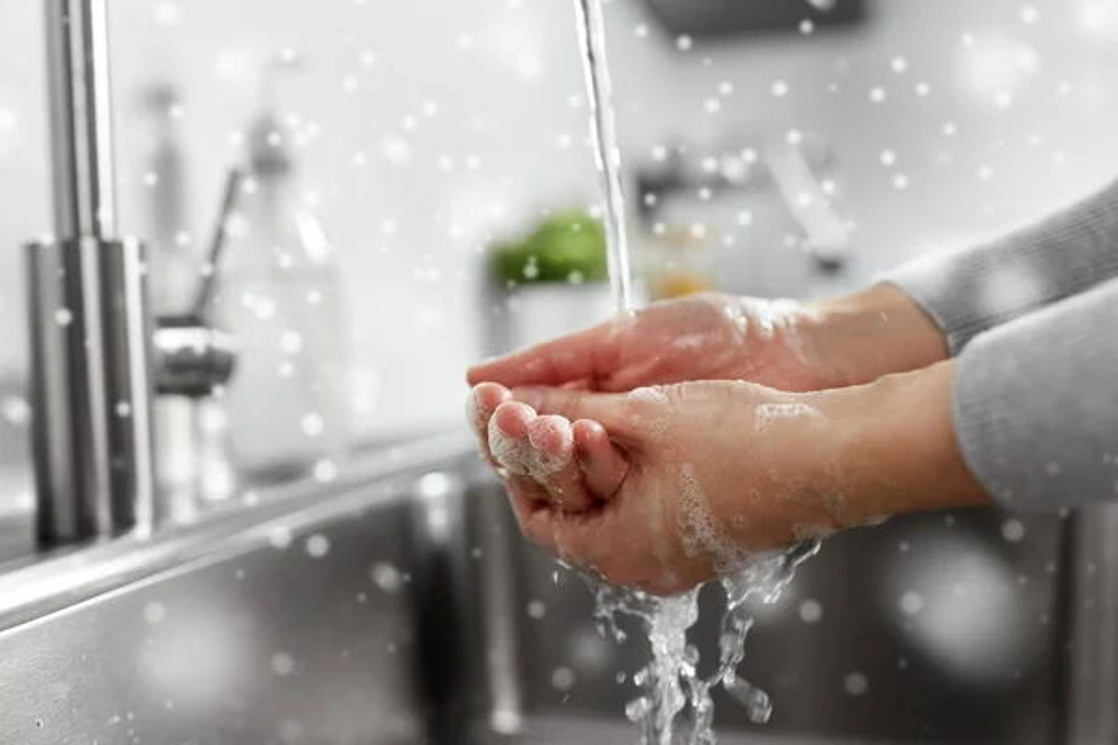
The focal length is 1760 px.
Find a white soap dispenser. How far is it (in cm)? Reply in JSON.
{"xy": [280, 317], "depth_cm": 85.5}
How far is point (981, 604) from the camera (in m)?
0.764
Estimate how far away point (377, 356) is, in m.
1.099
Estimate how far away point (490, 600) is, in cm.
78.7
